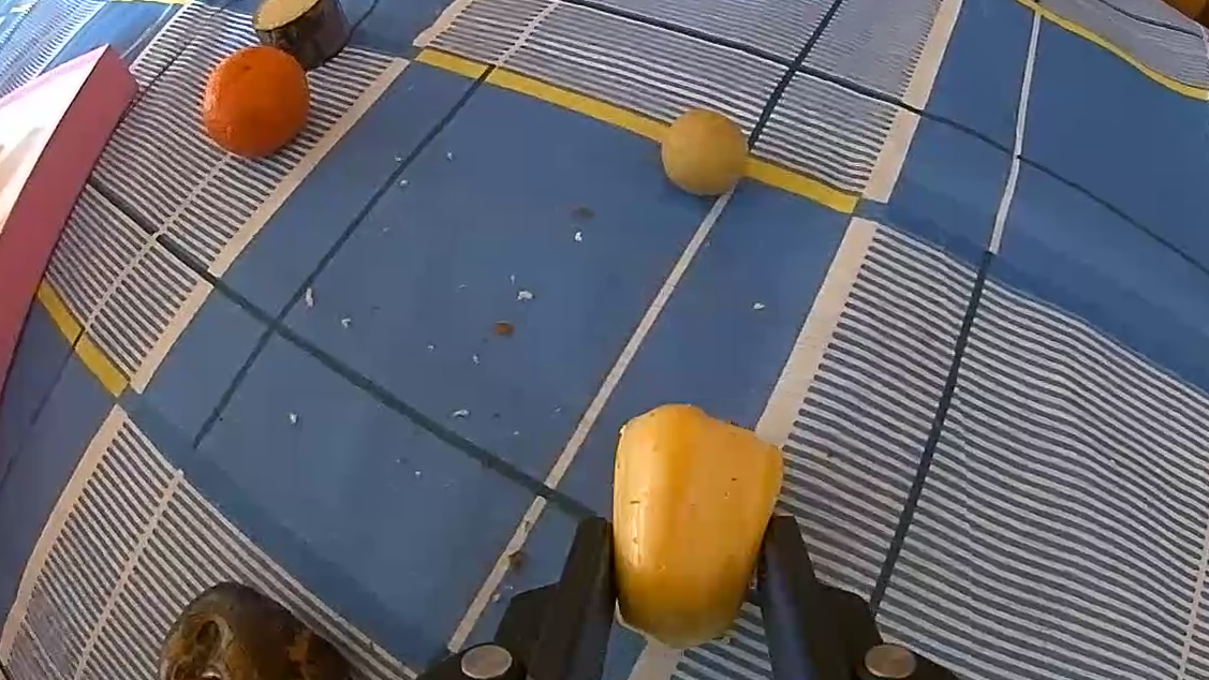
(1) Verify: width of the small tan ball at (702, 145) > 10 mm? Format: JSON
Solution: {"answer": true}
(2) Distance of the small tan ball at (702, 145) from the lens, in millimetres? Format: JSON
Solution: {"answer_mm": 170}
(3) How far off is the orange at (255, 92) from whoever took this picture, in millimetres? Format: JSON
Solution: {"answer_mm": 167}
